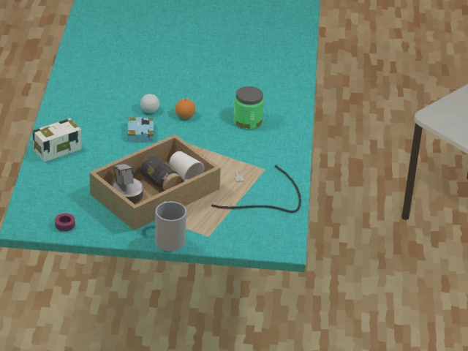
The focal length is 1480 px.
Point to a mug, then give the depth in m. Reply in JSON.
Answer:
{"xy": [170, 226], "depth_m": 3.863}

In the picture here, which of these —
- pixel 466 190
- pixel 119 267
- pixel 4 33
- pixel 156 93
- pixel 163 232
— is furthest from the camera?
pixel 4 33

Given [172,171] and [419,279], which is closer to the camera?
[172,171]

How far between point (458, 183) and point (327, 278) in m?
0.794

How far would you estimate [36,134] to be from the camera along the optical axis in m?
4.188

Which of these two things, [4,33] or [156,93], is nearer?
[156,93]

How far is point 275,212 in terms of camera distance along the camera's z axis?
4067 mm

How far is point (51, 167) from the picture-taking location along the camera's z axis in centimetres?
418.6

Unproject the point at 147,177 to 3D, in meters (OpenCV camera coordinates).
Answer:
(-0.241, 0.005, 4.122)

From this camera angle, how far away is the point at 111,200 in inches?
157.93

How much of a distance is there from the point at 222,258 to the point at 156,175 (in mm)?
339

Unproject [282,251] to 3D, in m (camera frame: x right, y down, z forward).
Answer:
(0.129, 0.203, 3.933)

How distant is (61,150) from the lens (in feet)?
13.839

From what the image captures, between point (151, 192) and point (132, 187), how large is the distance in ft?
0.221

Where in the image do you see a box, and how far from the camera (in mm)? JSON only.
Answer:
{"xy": [140, 129], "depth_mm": 4304}

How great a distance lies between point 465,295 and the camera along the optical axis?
5188mm

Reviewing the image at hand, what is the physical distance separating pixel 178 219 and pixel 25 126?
6.807 feet

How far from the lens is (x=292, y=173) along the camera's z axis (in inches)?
165.88

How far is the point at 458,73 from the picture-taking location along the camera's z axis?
634.1 cm
